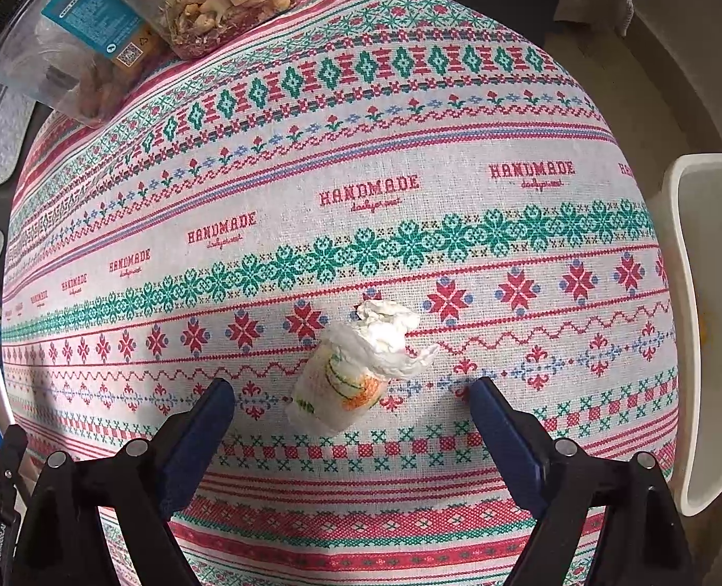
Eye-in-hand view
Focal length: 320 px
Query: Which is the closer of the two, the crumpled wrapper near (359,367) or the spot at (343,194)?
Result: The crumpled wrapper near (359,367)
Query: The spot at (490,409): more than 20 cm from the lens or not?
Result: No
